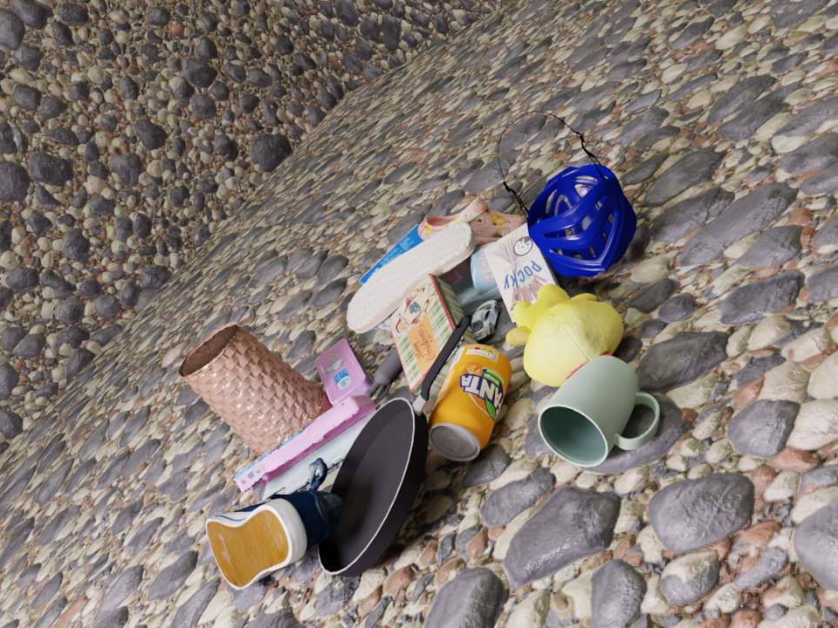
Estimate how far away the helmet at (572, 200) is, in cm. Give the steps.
Edge pixels: (530, 112), (615, 263)
True span parallel to the image plane ≈ 24.4 cm
Span in pixels = sqrt((615 - 530)^2 + (263 - 112)^2) = 173 px
Focal length ≈ 800 px
Distance from the camera = focal length * true span / span in pixels = 800 * 24.4 / 173 = 112.8 cm
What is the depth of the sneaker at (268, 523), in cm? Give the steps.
Edge pixels: (218, 566), (342, 499)
True span parallel to the image plane ≈ 18.6 cm
Span in pixels = sqrt((342 - 218)^2 + (566 - 499)^2) = 141 px
Distance from the camera = focal length * true span / span in pixels = 800 * 18.6 / 141 = 105.5 cm
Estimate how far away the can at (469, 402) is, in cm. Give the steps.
Edge pixels: (492, 347), (447, 459)
True span parallel to the image plane ≈ 15.4 cm
Span in pixels = sqrt((492 - 447)^2 + (459 - 347)^2) = 121 px
Distance from the camera = focal length * true span / span in pixels = 800 * 15.4 / 121 = 101.8 cm
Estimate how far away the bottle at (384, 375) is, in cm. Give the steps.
Edge pixels: (399, 355), (368, 394)
True span parallel to the image plane ≈ 7.9 cm
Span in pixels = sqrt((399 - 368)^2 + (394 - 355)^2) = 50 px
Distance from the camera = focal length * true span / span in pixels = 800 * 7.9 / 50 = 126.4 cm
